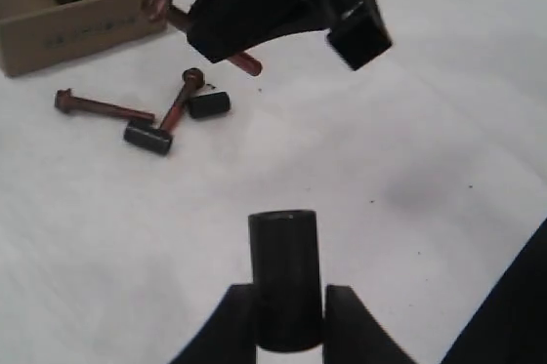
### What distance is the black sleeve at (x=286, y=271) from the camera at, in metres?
Maybe 0.116 m.

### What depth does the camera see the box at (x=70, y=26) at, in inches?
I'd estimate 15.9 in.

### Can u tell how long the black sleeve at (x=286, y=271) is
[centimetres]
Looks like 3.4 cm.

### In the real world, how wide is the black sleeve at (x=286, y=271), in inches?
Just about 0.7 in.

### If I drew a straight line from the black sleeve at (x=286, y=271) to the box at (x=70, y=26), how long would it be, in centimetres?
My estimate is 37.2 cm.

